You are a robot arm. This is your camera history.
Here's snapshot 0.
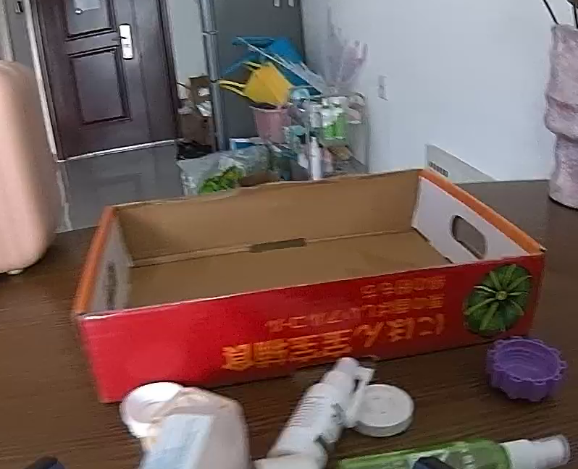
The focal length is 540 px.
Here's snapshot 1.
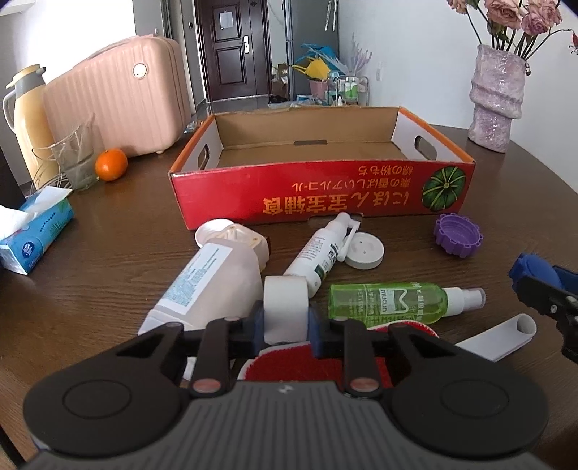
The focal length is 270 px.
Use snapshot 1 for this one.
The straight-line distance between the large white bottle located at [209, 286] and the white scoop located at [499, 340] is 205 mm.
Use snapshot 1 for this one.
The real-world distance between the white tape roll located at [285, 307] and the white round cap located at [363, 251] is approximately 123 mm.
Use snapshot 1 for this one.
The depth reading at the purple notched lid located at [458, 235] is 235 mm.
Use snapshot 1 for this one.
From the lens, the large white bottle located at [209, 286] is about 143 mm away.
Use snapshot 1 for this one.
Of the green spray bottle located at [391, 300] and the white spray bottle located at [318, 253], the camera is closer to the green spray bottle.
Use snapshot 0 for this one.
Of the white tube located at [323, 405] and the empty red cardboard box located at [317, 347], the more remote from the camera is the empty red cardboard box.
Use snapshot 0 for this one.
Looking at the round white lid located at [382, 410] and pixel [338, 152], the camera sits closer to the round white lid located at [382, 410].
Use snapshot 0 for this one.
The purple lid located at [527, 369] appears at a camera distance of 322 mm.
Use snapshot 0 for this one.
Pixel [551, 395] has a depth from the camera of 323 mm.
